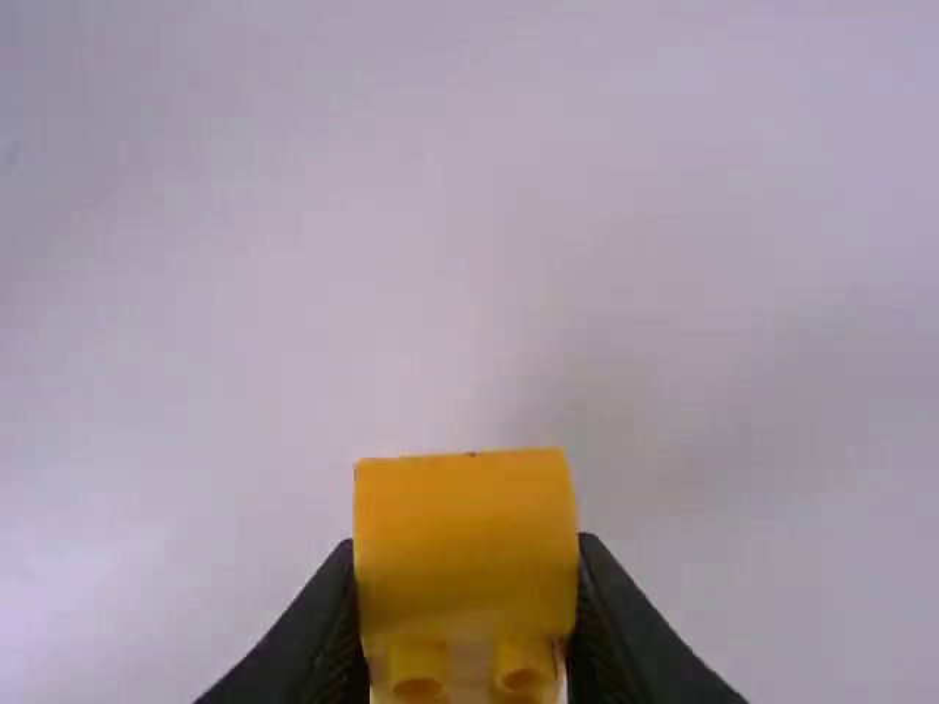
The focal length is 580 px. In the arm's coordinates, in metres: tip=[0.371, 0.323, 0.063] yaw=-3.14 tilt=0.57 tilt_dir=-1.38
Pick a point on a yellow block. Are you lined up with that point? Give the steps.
Yellow block: pixel (467, 543)
Going straight down, the gripper lands at: (475, 569)
Offset right in the picture ≈ 0.001 m
Offset up in the picture ≈ 0.008 m
Picture right, in the arm's axes = (cos(yaw), sin(yaw)) = (cos(-3.14), sin(-3.14)) = (-1.000, -0.002)
Picture up, in the arm's axes = (-sin(yaw), cos(yaw)) = (0.002, -1.000)
Move = offset right × picture right + offset up × picture up = 0.001 × (-1.000, -0.002) + 0.008 × (0.002, -1.000) = (-0.001, -0.008) m
Target = tip + move = (0.371, 0.323) + (-0.001, -0.008) = (0.370, 0.315) m
Length of the move = √((-0.001)² + (-0.008)²) = 0.008 m
Lined up (within 0.02 m)? 0.008 < 0.02, so yes
